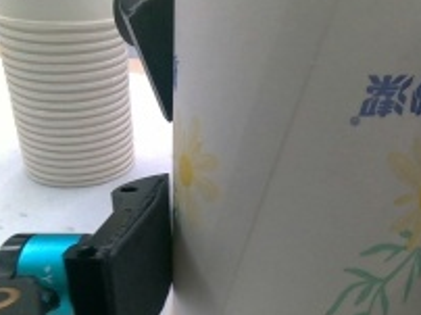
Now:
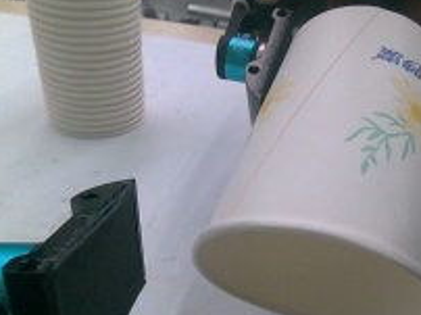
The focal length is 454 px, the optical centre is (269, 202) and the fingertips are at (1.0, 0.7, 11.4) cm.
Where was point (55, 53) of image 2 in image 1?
[28, 92]
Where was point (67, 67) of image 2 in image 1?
[42, 108]
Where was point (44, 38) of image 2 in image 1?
[16, 76]
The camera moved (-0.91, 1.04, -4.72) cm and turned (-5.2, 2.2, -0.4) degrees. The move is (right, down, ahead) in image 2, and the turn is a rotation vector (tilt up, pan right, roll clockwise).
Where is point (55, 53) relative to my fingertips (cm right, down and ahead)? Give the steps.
Same point in image 1: (28, 92)
Lens distortion: small
Without the rotation = (28, 92) rotated by (5.2, -2.2, 0.4) degrees = (-1, 42)
Parallax in x = -1 - 55 = -56 px
Pixels from centre = -1 - 269 = -270 px
Depth = (focal length * move right - pixels from centre * move ahead) / parallax = (454 * (-0.91) - (-270) * (-4.72)) / (-56) = (-413.14 - 1274.4) / (-56) = -1687.54 / (-56) = 30.1 cm
Right of the camera ≈ -14.3 cm
Down from the camera ≈ -9.9 cm
From the fingertips = (right, down, depth) - fingertips = (-14.3, -9.9, 30.1) - (1.0, 0.7, 11.4) = (-15.3, -10.6, 18.7) cm
Is that point where the fingertips would close? no
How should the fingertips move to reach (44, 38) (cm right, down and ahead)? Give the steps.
Same point in image 1: (16, 76)
Lens distortion: small
Without the rotation = (16, 76) rotated by (5.2, -2.2, 0.4) degrees = (-15, 25)
Parallax in x = -15 - 44 = -59 px
Pixels from centre = -15 - 269 = -284 px
Depth = (focal length * move right - pixels from centre * move ahead) / parallax = (454 * (-0.91) - (-284) * (-4.72)) / (-59) = (-413.14 - 1340.48) / (-59) = -1753.62 / (-59) = 29.7 cm
Right of the camera = (x - centre x) * depth / focal length = (44 - 269) * 29.7 / 454 = -14.7 cm
Down from the camera = (y - centre y) * depth / focal length = (38 - 202) * 29.7 / 454 = -10.7 cm
From the fingertips = (right, down, depth) - fingertips = (-14.7, -10.7, 29.7) - (1.0, 0.7, 11.4) = (-15.7, -11.4, 18.3) cm
Is that point where the fingertips would close? no
